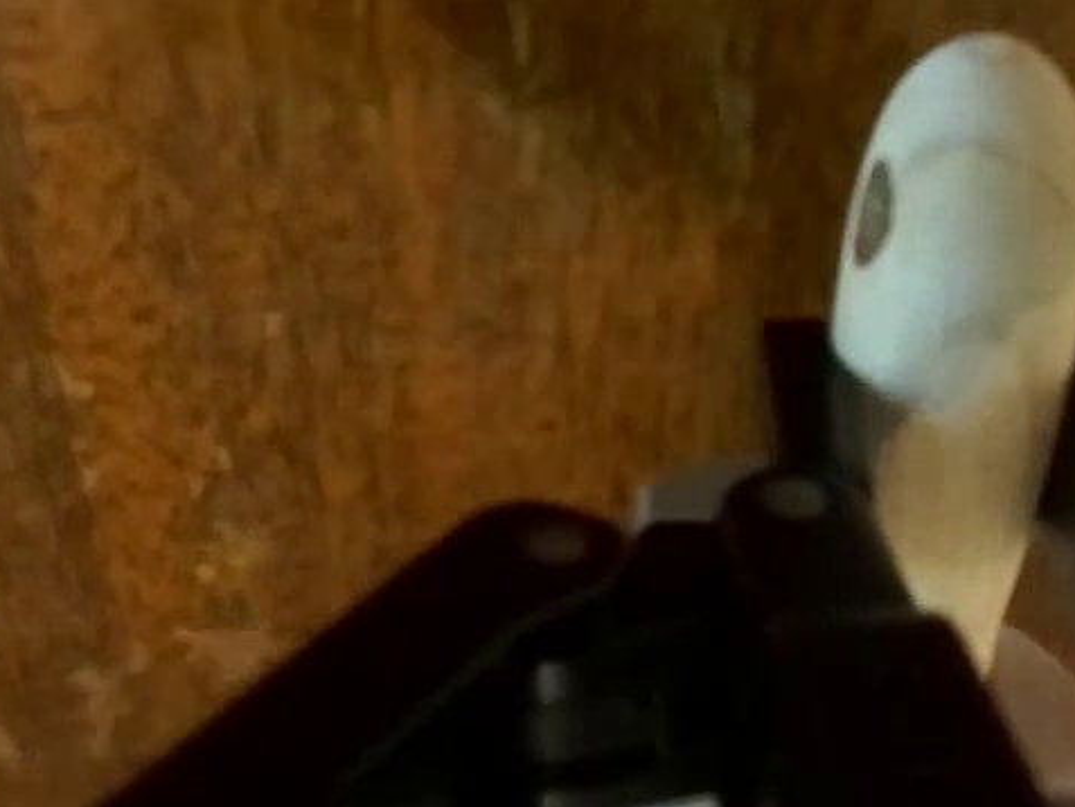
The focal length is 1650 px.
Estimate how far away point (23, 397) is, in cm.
17.7
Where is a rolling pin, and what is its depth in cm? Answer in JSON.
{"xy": [974, 249], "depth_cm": 14.6}
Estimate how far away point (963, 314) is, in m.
0.146
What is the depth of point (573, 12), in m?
0.164
